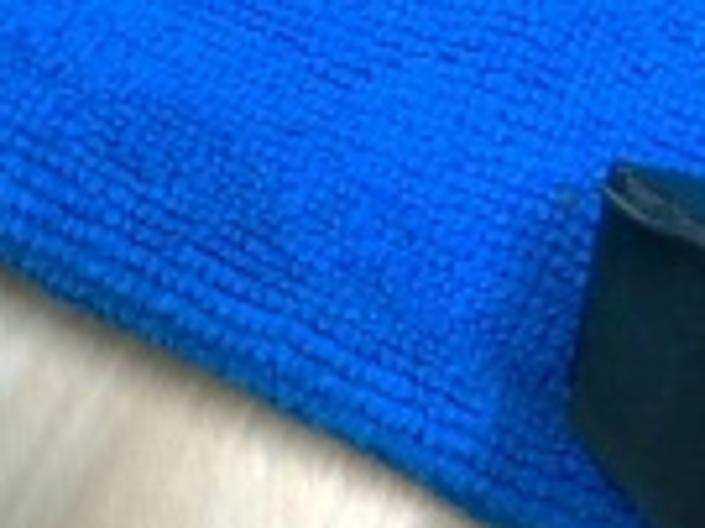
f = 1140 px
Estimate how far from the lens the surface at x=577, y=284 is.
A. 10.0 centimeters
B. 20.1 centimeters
A.

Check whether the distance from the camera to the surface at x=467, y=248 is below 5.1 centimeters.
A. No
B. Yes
A.

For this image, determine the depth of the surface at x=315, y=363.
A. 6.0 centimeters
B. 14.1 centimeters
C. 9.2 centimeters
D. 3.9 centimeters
C.

